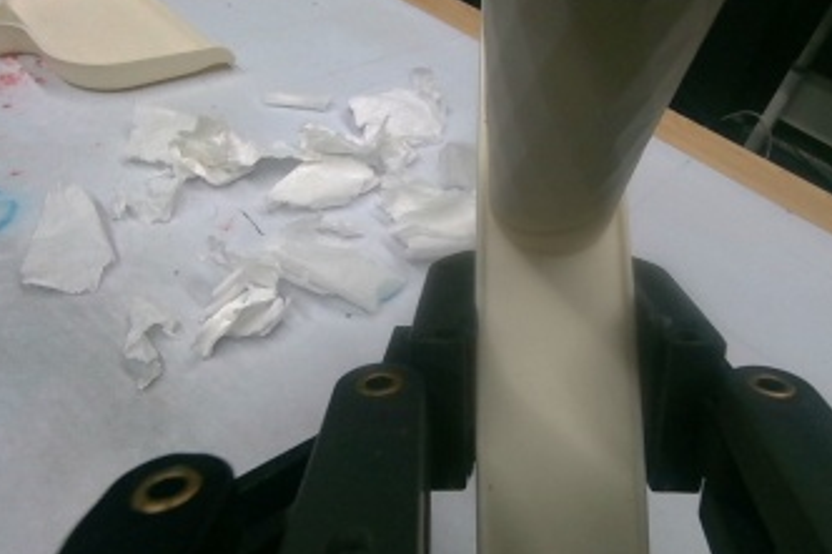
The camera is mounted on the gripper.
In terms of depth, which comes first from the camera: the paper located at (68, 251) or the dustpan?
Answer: The paper.
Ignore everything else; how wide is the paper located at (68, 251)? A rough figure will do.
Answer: 40 millimeters.
